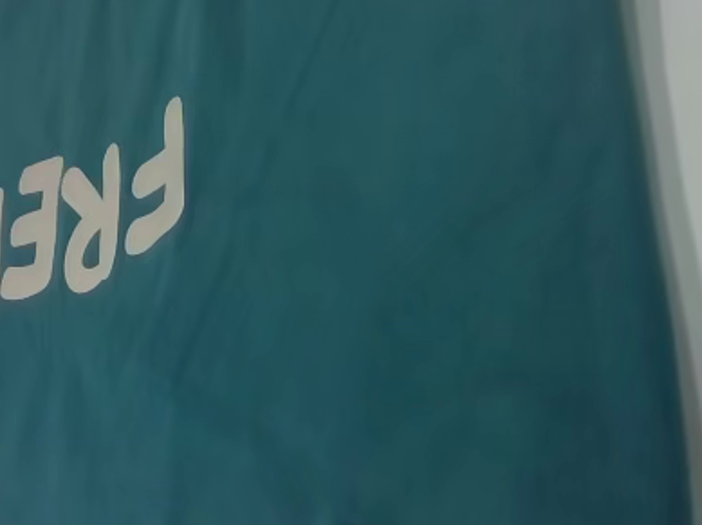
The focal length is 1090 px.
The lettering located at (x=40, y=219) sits 40 cm from the camera.
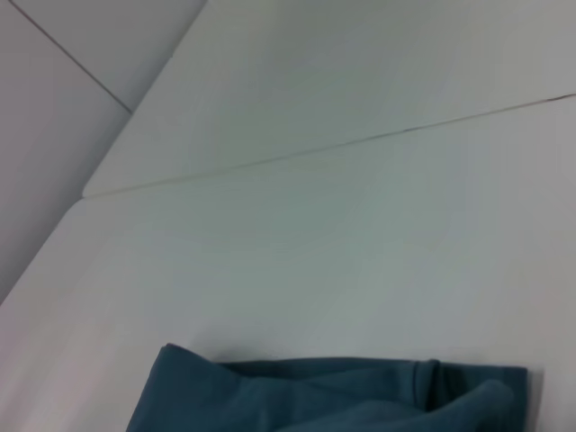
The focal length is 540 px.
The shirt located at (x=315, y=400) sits 32 cm from the camera.
